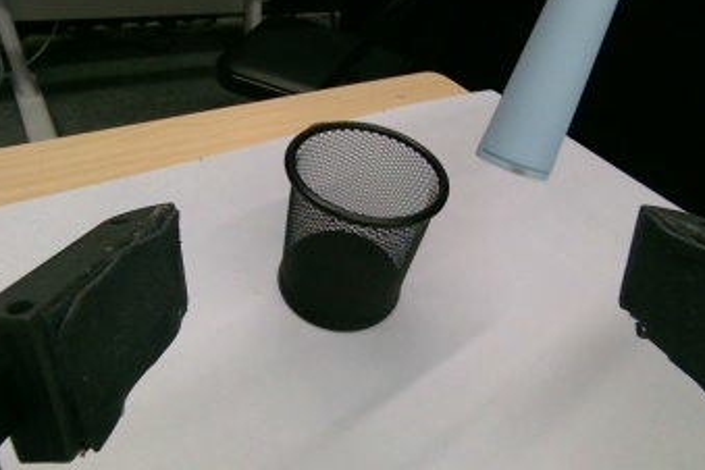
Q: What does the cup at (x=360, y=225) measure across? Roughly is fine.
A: It's about 8 cm across.
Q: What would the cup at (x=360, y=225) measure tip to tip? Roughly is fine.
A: 13 cm, roughly.
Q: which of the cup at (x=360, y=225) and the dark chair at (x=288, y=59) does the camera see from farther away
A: The dark chair sits farther back.
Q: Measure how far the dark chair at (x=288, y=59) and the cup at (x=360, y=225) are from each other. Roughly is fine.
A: ~93 cm
